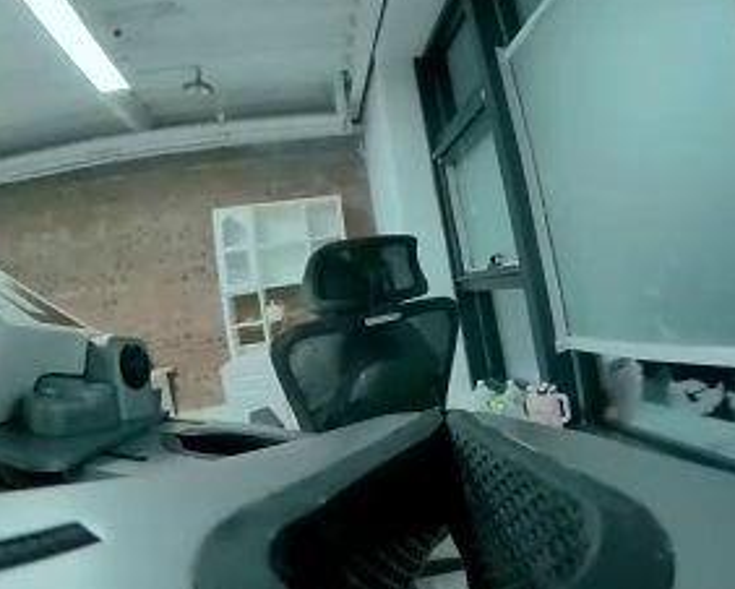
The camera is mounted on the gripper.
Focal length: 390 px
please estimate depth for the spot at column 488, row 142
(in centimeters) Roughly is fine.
170 cm

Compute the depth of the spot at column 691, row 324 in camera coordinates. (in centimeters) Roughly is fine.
79 cm

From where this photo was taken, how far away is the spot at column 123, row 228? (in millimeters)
3152 mm

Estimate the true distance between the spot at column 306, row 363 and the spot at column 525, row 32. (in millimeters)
1364 mm

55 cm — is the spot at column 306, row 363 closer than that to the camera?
nope

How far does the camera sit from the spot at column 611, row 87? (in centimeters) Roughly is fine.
86 cm

